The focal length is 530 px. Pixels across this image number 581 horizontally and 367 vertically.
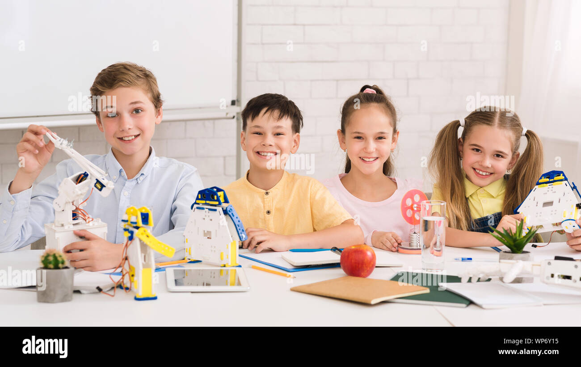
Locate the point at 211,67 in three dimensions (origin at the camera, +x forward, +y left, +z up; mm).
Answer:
(3135, 466, 684)

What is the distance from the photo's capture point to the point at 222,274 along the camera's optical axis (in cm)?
131

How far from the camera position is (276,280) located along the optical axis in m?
1.32

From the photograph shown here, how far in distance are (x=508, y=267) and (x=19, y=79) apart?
2.33 meters

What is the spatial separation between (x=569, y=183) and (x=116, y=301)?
136cm

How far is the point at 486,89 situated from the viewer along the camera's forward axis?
3.77m

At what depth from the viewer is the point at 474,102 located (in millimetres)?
3742

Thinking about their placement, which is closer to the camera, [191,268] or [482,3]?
[191,268]

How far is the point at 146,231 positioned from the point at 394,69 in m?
2.85

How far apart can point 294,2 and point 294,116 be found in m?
1.79

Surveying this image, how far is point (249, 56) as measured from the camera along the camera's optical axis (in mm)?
3471

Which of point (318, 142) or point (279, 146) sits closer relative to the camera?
point (279, 146)

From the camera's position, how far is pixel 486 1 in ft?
12.1

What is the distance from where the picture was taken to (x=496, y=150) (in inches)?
76.6

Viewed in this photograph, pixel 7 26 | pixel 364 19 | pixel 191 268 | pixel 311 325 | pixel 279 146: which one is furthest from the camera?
pixel 364 19

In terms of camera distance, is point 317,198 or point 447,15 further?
point 447,15

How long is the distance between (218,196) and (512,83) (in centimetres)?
304

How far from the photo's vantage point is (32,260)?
1.52 m

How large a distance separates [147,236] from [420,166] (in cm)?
289

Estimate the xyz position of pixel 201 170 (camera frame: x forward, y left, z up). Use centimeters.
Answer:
(343, 58, 9)

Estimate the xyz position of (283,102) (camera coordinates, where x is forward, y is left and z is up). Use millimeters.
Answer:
(1918, 25, 292)

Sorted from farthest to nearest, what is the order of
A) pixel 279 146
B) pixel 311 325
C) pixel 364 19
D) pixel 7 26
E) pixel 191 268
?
1. pixel 364 19
2. pixel 7 26
3. pixel 279 146
4. pixel 191 268
5. pixel 311 325

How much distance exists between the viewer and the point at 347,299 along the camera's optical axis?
1143 millimetres
